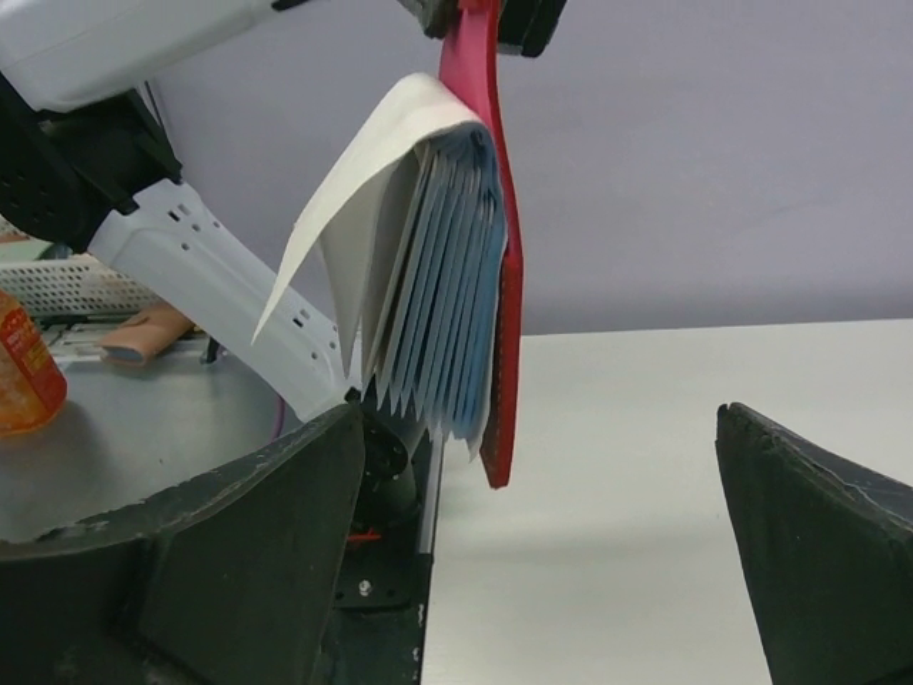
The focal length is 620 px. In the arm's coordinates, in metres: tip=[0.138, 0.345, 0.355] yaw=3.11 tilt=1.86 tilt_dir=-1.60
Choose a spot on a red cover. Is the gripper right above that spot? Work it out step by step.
Red cover: at (470, 43)
Spot straight below the gripper: below the picture
Error right in the picture ≈ -0.015 m
Error up in the picture ≈ 0.040 m
Picture right, in the arm's axes = (cos(yaw), sin(yaw)) = (cos(3.11), sin(3.11)) = (-1.000, 0.032)
Picture up, in the arm's axes = (-sin(yaw), cos(yaw)) = (-0.032, -1.000)
Move = error right × picture right + error up × picture up = -0.015 × (-1.000, 0.032) + 0.040 × (-0.032, -1.000) = (0.014, -0.040) m
Goal = tip + move = (0.138, 0.345) + (0.014, -0.040) = (0.152, 0.305) m
Distance to move = √(0.014² + (-0.040)²) = 0.042 m
Lined up (within 0.02 m)? 0.042 ≥ 0.02, so no
